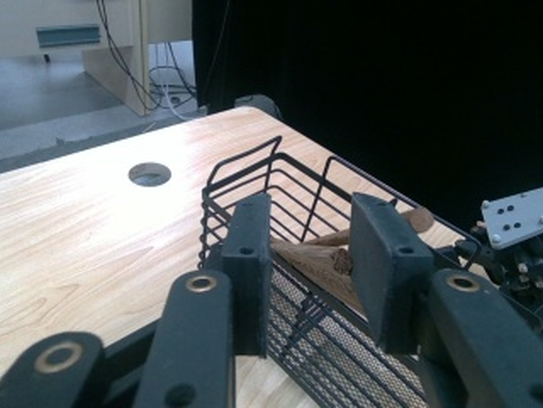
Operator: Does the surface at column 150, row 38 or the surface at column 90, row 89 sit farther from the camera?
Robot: The surface at column 90, row 89.
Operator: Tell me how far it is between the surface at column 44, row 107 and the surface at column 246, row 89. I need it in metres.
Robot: 0.9 metres.
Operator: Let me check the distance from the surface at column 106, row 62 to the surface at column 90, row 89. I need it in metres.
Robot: 0.2 metres.
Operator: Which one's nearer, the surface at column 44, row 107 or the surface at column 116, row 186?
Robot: The surface at column 116, row 186.
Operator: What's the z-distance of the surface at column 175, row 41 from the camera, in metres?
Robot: 1.6 metres.
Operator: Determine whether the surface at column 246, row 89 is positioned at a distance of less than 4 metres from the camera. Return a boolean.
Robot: True
